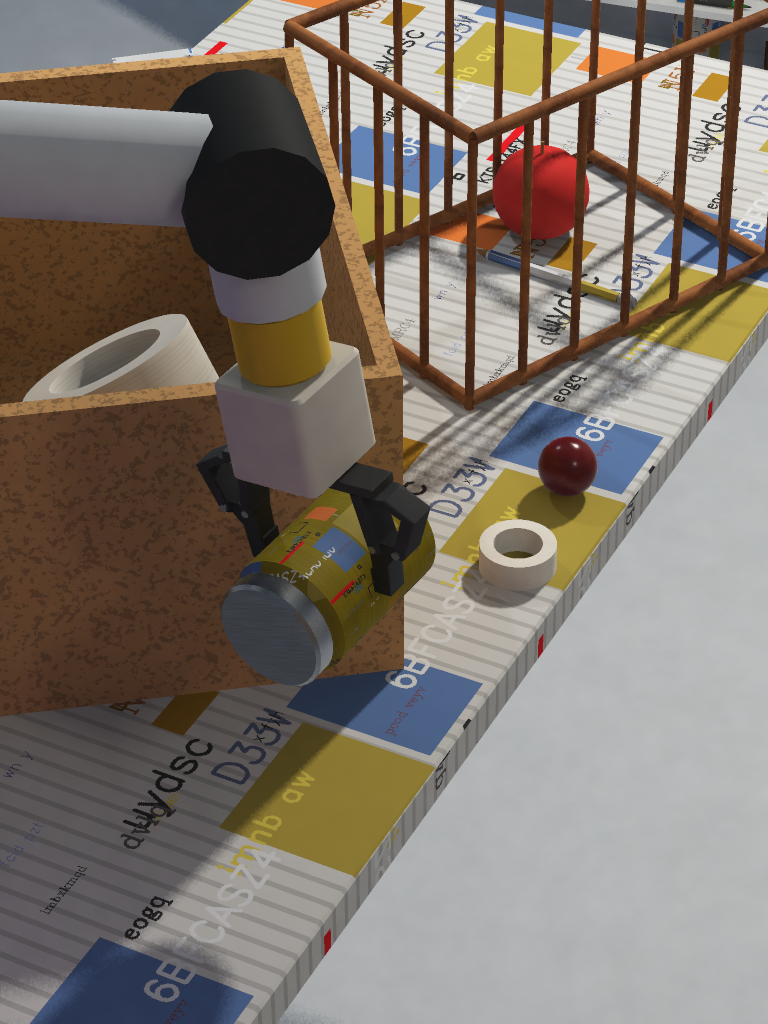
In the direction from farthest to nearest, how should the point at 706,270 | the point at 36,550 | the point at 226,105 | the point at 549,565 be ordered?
1. the point at 706,270
2. the point at 549,565
3. the point at 36,550
4. the point at 226,105

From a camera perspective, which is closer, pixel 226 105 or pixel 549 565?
pixel 226 105

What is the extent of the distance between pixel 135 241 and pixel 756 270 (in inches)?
18.30

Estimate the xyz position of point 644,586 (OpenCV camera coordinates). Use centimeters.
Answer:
(29.8, 8.5, 320.4)

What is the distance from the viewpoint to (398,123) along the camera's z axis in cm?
205.7

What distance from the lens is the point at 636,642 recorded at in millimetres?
3125

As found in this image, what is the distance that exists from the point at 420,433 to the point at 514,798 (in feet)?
3.492

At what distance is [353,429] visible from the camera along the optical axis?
57.76 inches

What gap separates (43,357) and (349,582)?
57.4cm

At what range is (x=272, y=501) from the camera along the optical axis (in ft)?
5.369

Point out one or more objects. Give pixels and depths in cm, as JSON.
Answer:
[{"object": "ball", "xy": [567, 466], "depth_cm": 184.3}]

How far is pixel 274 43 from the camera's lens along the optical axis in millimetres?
2378

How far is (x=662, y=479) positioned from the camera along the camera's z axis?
1922 mm

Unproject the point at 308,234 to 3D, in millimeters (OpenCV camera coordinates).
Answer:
(-37, -136, 1371)

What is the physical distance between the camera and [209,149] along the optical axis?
134.9cm

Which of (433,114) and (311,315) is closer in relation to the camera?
(311,315)

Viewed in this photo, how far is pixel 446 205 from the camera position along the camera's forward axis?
213.5 centimetres

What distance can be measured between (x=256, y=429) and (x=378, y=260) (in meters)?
0.538
